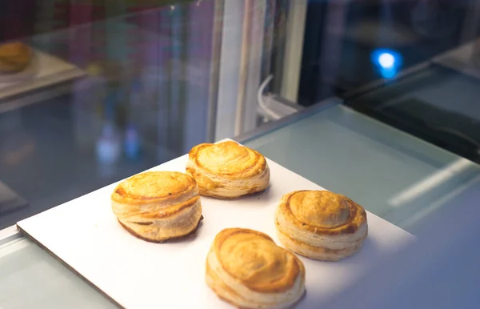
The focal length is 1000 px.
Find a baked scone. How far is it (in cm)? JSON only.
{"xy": [321, 224], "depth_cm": 77.8}
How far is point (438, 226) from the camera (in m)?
0.82
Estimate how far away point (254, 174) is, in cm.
83.3
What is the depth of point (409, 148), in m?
0.98
